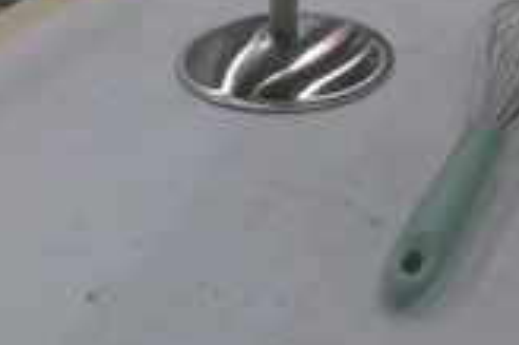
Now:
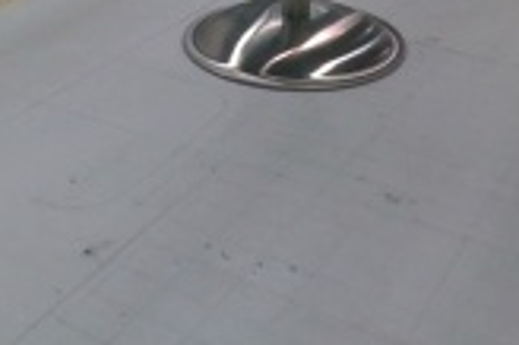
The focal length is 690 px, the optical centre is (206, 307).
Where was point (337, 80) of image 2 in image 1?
[325, 99]
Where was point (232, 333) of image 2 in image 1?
out of view
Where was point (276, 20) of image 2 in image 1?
[266, 40]
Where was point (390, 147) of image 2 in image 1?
[377, 168]
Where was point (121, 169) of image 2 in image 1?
[119, 208]
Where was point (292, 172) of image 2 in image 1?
[281, 201]
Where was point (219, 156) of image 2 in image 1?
[212, 189]
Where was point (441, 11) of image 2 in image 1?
[431, 13]
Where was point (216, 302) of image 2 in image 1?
[209, 341]
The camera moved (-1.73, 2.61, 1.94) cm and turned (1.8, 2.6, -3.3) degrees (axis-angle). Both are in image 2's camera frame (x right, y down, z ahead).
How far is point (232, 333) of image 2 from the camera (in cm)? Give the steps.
Same point in image 1: out of view, so can't triangulate
Depth ≈ 26.5 cm
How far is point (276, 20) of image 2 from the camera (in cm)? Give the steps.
Same point in image 1: (266, 40)
Lens distortion: small
Corrected for the turn = (266, 40) rotated by (-1.8, -2.6, 3.3) degrees = (248, 68)
Parallax in y = 68 - 20 = 48 px
Pixels from centre = 68 - 307 = -239 px
Depth = (focal length * move down - pixels from centre * move ahead) / parallax = (690 * 2.61 - (-239) * 1.94) / 48 = (1800.9 - (-463.66)) / 48 = 2264.56 / 48 = 47.2 cm
